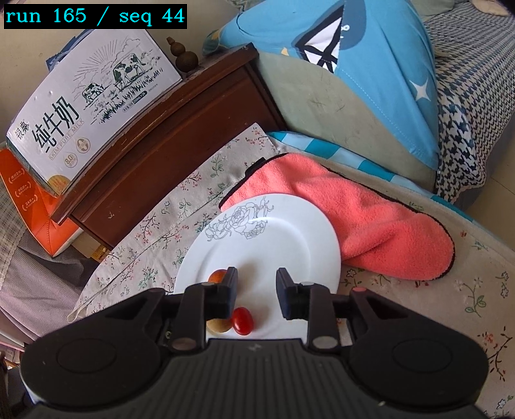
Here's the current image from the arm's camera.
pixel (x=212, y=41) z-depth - 462 millimetres
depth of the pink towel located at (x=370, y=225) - 196 millimetres
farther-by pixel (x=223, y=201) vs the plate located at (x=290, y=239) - 87 millimetres
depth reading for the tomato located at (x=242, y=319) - 208 millimetres
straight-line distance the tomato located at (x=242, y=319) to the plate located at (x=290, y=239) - 96 millimetres
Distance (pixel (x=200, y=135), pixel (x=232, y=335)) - 331 millimetres
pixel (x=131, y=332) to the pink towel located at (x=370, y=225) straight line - 199 millimetres
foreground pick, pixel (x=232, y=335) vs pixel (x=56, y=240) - Pixel (x=232, y=335)
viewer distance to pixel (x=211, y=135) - 412 millimetres
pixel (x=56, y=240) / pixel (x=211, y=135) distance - 464 millimetres
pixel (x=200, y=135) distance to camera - 405 millimetres
